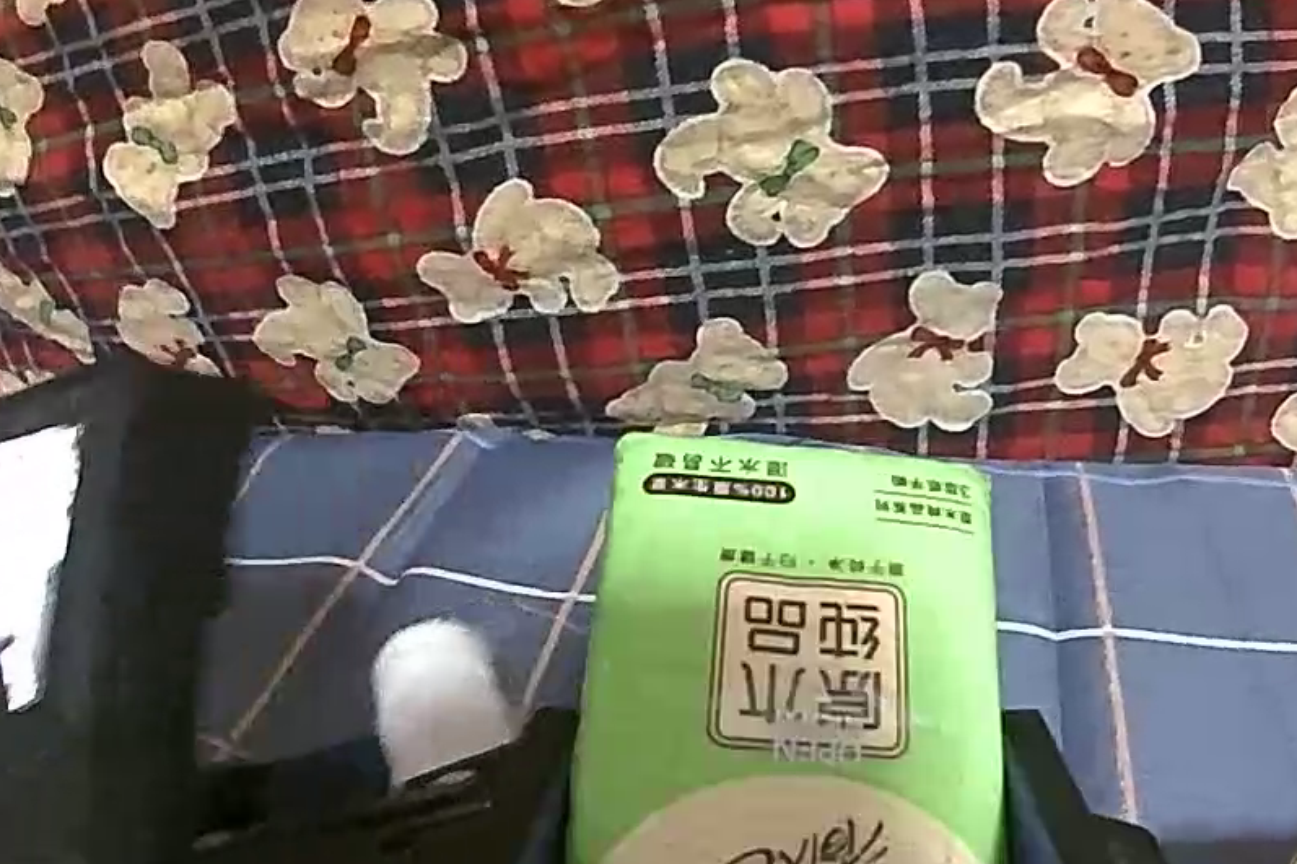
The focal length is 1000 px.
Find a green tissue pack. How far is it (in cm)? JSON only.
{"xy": [791, 747], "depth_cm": 10.5}
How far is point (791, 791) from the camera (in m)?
0.10
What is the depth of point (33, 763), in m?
0.10
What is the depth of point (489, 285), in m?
0.37
